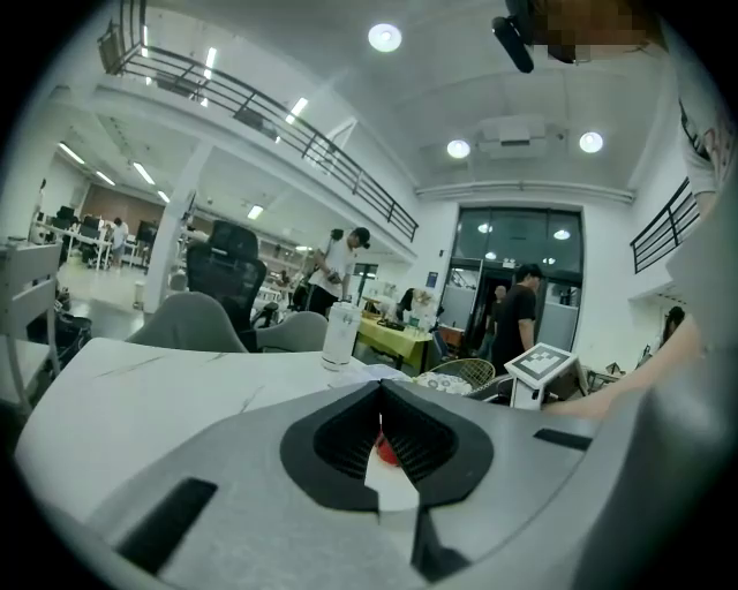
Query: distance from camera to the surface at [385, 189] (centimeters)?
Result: Maybe 430.9 centimeters.
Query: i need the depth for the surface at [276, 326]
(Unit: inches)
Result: Roughly 38.5 inches from the viewpoint.
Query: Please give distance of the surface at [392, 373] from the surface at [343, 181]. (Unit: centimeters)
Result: I get 393.6 centimeters.
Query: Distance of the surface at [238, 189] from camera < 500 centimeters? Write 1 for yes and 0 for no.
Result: 1
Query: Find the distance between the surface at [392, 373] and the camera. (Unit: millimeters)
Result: Roughly 372 millimeters from the viewpoint.
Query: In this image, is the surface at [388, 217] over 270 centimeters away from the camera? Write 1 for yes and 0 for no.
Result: 1
